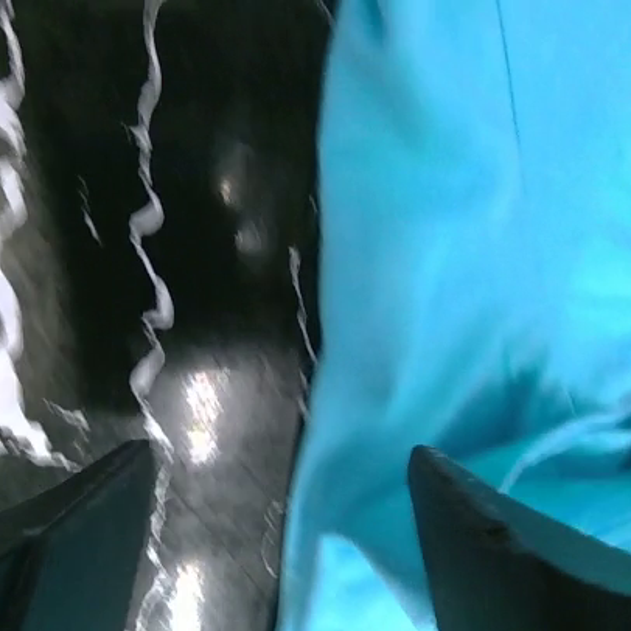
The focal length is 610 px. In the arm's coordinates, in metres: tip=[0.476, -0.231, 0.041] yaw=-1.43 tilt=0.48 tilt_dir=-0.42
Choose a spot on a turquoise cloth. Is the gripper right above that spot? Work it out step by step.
Turquoise cloth: pixel (554, 171)
Spot straight below the gripper: (260, 412)
Error right in the picture: about 0.074 m
Error up in the picture: about 0.064 m
Picture right, in the arm's axes = (cos(yaw), sin(yaw)) = (cos(-1.43), sin(-1.43)) = (0.140, -0.990)
Picture up, in the arm's axes = (-sin(yaw), cos(yaw)) = (0.990, 0.140)
Move = error right * picture right + error up * picture up = 0.074 * (0.140, -0.990) + 0.064 * (0.990, 0.140) = (0.074, -0.064) m
New position = tip + move = (0.476, -0.231) + (0.074, -0.064) = (0.550, -0.295) m
Length of the move = sqrt(0.074^2 + (-0.064)^2) = 0.098 m
Lined up (within 0.02 m)? 0.098 >= 0.02, so no
